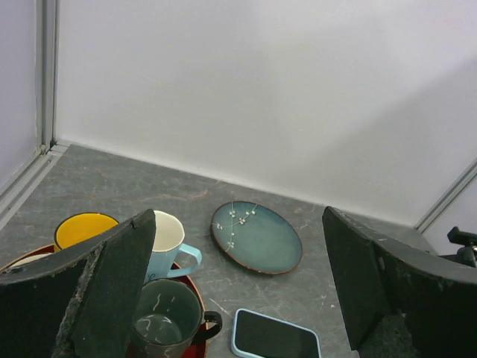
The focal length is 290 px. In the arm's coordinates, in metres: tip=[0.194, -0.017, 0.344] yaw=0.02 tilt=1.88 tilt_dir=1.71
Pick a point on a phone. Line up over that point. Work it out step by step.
Phone: at (261, 335)
Where the gripper would land: below the picture
Gap right in the picture ≈ 0.157 m
Gap up in the picture ≈ 0.149 m
Picture right, in the arm's axes = (cos(yaw), sin(yaw)) = (cos(0.02), sin(0.02)) = (1.000, 0.020)
Picture up, in the arm's axes = (-sin(yaw), cos(yaw)) = (-0.020, 1.000)
Move = gap right * picture right + gap up * picture up = 0.157 * (1.000, 0.020) + 0.149 * (-0.020, 1.000) = (0.154, 0.152) m
Goal = tip + move = (0.194, -0.017) + (0.154, 0.152) = (0.348, 0.135) m
Length of the move = sqrt(0.154^2 + 0.152^2) = 0.216 m
Lined up to begin with (within 0.02 m)? 0.216 >= 0.02, so no
